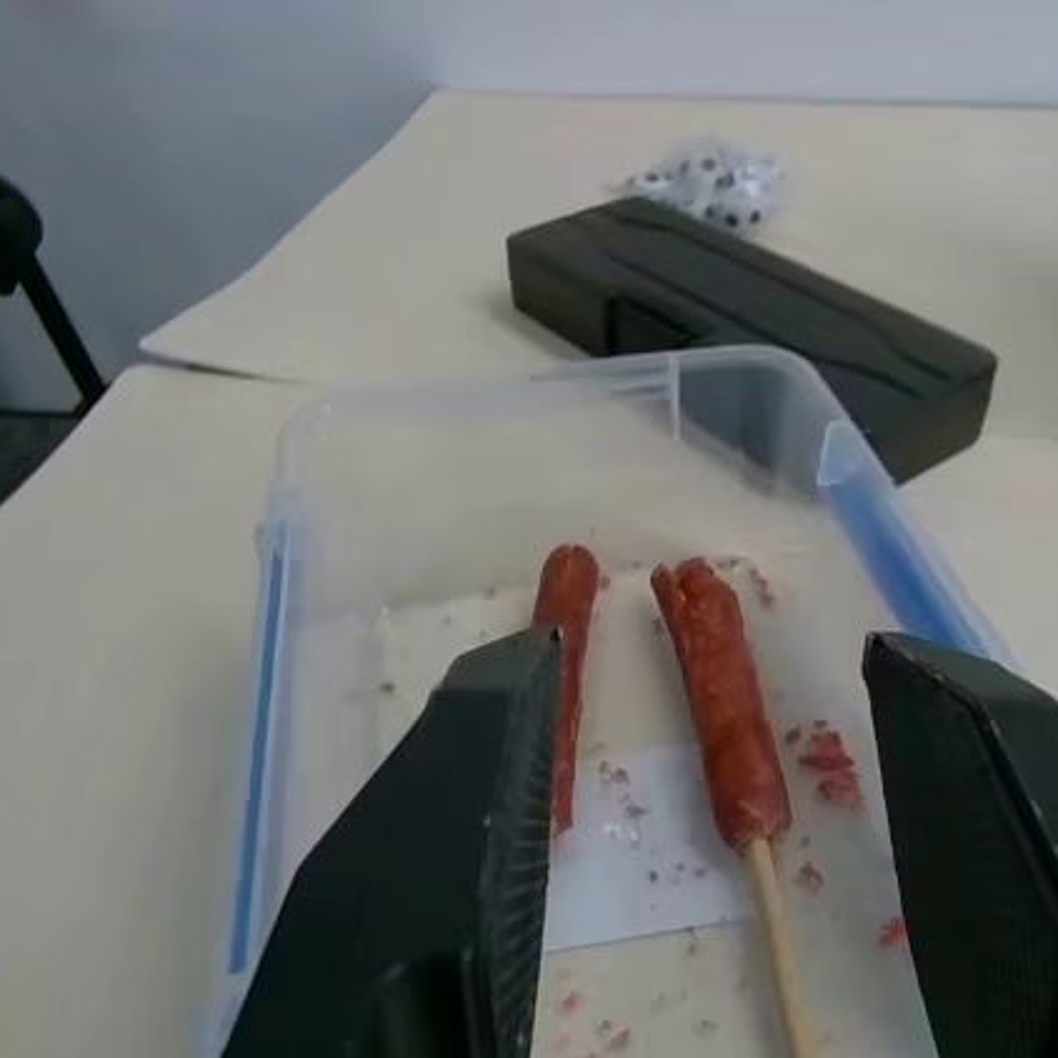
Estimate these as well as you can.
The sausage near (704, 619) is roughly 1.8 cm across.
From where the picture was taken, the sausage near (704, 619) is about 26.3 cm away.
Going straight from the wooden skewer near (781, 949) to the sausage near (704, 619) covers 9.2 cm.
